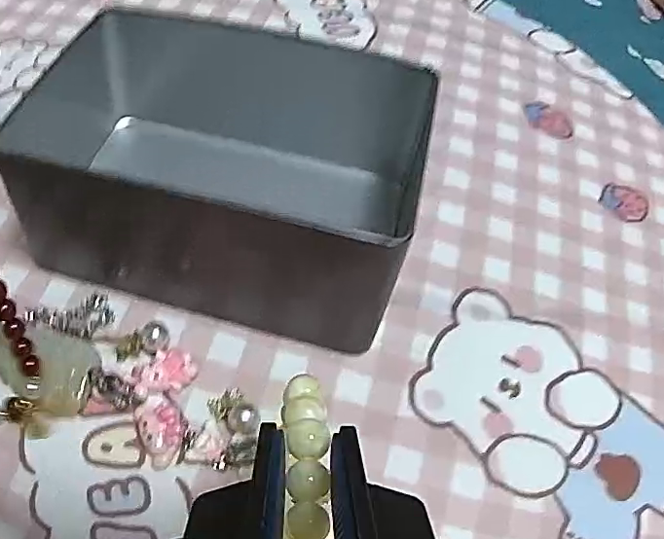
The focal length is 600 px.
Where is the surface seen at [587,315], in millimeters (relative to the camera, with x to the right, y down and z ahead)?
(113, 20, 249)

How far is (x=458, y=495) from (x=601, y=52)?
966mm

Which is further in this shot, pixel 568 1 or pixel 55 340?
pixel 568 1

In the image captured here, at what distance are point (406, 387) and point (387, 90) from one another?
0.384 feet

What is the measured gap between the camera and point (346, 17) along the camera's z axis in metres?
0.360

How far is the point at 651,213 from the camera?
0.294m

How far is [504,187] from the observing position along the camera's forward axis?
0.287m

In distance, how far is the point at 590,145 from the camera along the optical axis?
1.046 ft

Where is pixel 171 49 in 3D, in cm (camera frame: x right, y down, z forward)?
(-6.8, -9.5, 24.0)

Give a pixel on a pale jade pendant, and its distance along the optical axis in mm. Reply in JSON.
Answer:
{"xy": [46, 375], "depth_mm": 198}

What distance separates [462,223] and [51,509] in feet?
0.679

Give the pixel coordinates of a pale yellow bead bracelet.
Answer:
(306, 439)

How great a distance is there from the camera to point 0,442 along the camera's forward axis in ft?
0.603

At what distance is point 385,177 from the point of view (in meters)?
0.276

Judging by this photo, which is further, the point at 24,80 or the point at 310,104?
the point at 24,80

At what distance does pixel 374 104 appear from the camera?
9.58 inches

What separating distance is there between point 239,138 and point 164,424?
140 millimetres

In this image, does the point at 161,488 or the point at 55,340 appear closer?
the point at 161,488

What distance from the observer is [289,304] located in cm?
20.5
